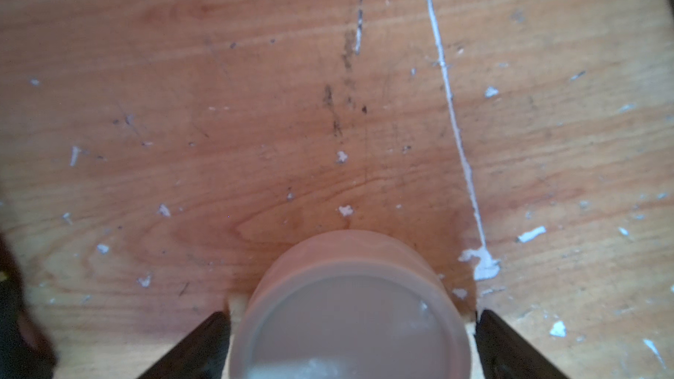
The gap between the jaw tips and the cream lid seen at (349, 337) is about 1.9 cm.
